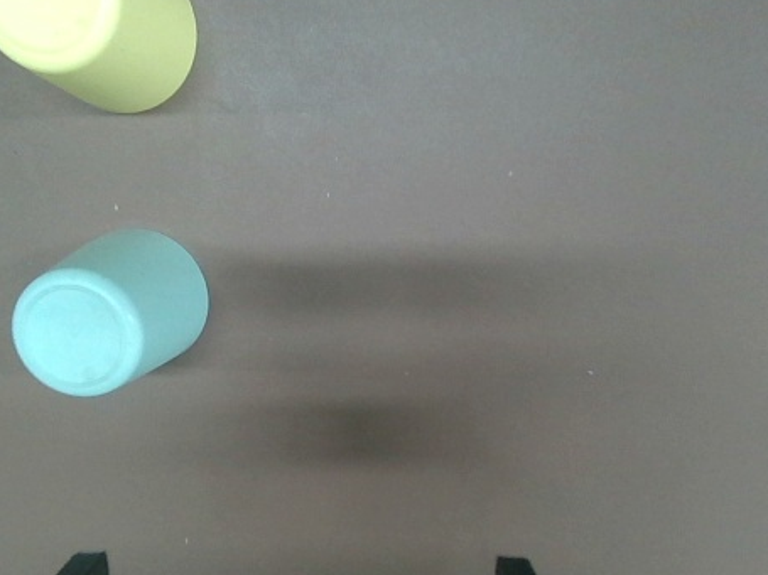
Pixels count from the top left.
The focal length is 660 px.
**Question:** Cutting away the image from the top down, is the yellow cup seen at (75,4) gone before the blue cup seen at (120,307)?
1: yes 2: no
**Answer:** 1: yes

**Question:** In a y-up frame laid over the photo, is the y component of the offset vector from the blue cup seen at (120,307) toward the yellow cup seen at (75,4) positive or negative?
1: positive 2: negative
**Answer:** 1: positive

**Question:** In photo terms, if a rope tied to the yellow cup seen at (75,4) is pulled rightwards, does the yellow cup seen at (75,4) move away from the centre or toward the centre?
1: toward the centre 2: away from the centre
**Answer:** 1: toward the centre

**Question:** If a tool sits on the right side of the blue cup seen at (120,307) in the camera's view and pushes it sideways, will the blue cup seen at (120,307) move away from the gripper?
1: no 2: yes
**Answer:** 2: yes

